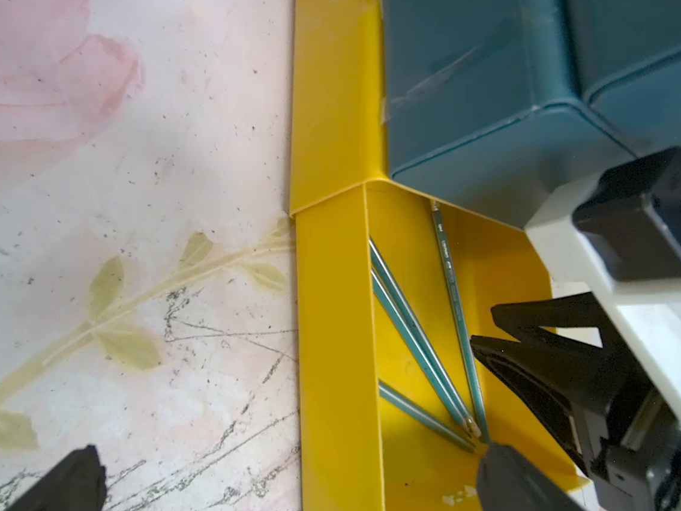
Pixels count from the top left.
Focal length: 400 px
What's the z-distance of the spot at pixel column 516, row 481 from the camera? Answer in meters.

0.089 m or so.

From where this photo was taken, how far away is the spot at pixel column 675, row 447? Answer in meters.

The camera is 0.171 m from the spot at pixel column 675, row 447.

Between the spot at pixel column 533, row 363 and the spot at pixel column 471, row 44, which is nearer the lens?

The spot at pixel column 471, row 44 is nearer.

distance camera the spot at pixel column 249, row 156
Answer in meters.

Approximately 0.229 m.

Need depth of the spot at pixel column 281, row 456 from the camera. Answer in meters.

Around 0.214 m.

How far off is the spot at pixel column 366, row 51 from whoever took this picture? Answer in meters.

Depth: 0.202 m.

